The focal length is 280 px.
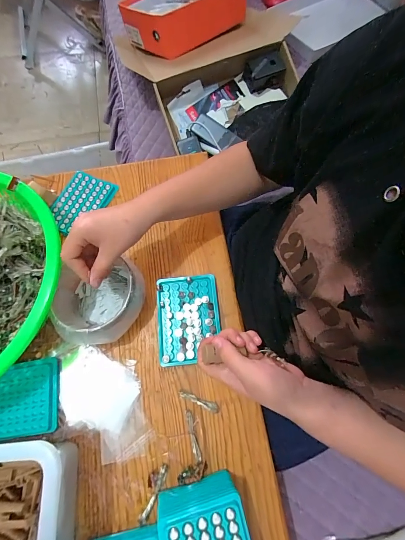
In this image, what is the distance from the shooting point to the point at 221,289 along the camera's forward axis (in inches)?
18.61

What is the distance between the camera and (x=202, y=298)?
457mm

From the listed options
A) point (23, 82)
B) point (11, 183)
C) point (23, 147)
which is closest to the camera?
point (11, 183)

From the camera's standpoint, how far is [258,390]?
1.012 feet

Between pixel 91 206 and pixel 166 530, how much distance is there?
0.462m

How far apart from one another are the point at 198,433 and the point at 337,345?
0.796 feet

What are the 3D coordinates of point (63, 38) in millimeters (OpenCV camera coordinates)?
(-724, -1211, 1306)

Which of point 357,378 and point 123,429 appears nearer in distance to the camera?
point 357,378

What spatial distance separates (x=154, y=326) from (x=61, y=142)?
1.138 meters

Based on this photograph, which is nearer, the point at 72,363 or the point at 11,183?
the point at 11,183

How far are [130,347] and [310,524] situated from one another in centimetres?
38.4

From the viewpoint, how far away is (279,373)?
31.0 centimetres

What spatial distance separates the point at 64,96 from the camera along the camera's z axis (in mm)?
1285

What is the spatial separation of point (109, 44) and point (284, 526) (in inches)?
46.21

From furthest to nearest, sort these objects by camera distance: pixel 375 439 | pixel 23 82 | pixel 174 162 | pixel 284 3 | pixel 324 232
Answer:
pixel 23 82
pixel 284 3
pixel 174 162
pixel 375 439
pixel 324 232

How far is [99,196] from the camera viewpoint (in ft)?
1.684

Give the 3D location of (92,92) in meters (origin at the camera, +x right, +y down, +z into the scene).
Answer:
(-0.546, -0.893, 1.282)

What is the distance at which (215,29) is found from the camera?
2.349 ft

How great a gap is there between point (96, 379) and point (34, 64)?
164.8 cm

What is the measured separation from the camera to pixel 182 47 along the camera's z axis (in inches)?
28.86

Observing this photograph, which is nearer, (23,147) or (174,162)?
(174,162)

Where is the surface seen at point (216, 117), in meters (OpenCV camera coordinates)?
(0.037, -0.395, 0.664)

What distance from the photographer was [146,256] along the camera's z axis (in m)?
0.490
